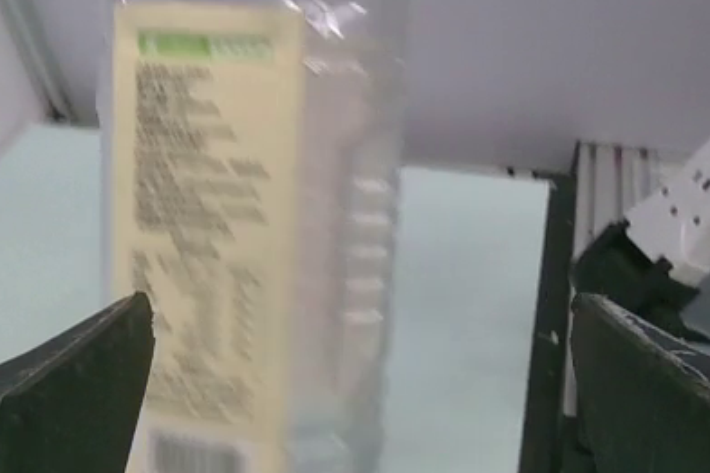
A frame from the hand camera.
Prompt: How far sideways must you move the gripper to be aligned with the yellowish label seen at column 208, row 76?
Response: Should be 4 centimetres to the left.

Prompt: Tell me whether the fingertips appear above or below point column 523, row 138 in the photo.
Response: The fingertips appear below point column 523, row 138 in the photo.

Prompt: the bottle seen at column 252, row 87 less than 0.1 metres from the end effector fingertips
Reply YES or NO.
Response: YES

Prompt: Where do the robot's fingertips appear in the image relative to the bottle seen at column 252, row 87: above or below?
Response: In the image, the robot's fingertips are below the bottle seen at column 252, row 87.

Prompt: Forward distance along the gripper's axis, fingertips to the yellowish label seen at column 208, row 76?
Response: About 6 centimetres.

